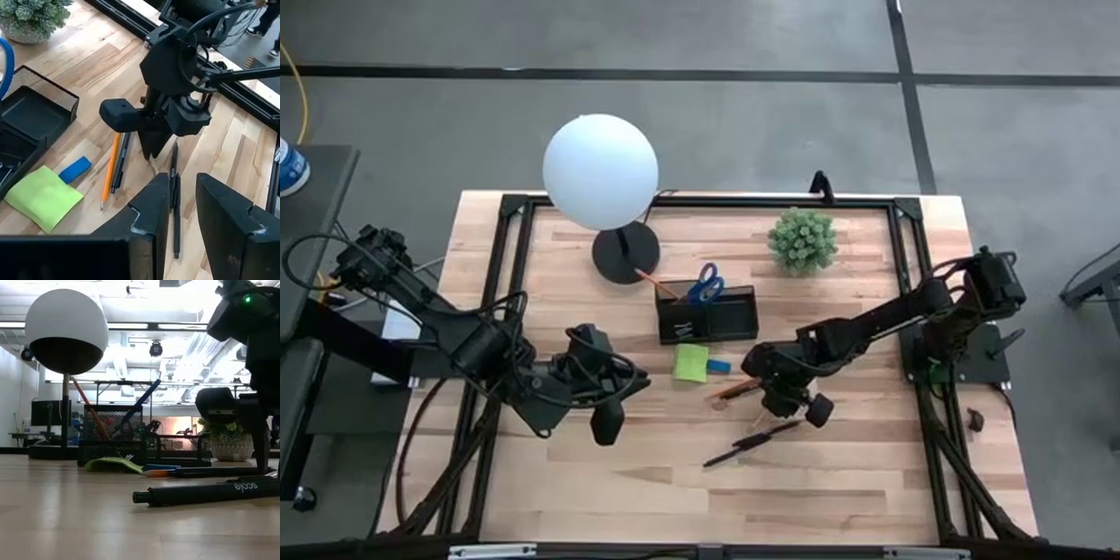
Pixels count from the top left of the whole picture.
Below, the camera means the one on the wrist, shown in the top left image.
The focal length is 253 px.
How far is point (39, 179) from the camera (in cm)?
34.9
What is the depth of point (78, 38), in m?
0.562
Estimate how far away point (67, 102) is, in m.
0.415
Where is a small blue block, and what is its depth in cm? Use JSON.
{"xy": [75, 169], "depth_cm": 38.3}
